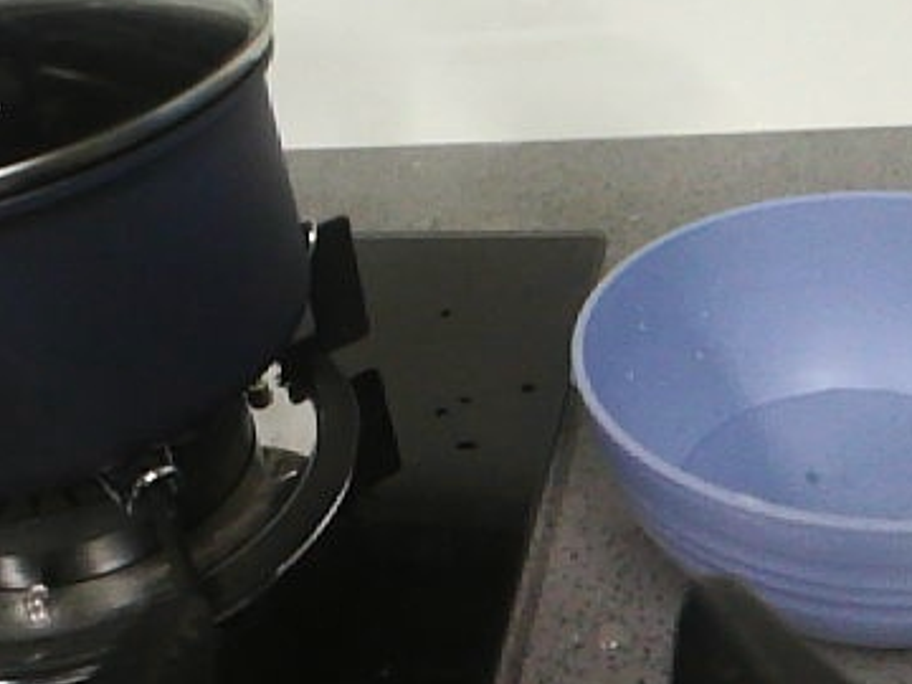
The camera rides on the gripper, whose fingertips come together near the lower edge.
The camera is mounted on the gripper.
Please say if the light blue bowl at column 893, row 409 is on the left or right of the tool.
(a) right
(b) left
a
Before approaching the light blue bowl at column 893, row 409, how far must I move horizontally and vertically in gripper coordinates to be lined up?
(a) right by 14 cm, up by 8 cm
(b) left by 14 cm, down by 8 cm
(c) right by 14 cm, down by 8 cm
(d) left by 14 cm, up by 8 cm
c
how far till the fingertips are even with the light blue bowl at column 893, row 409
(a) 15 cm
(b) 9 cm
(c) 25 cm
c
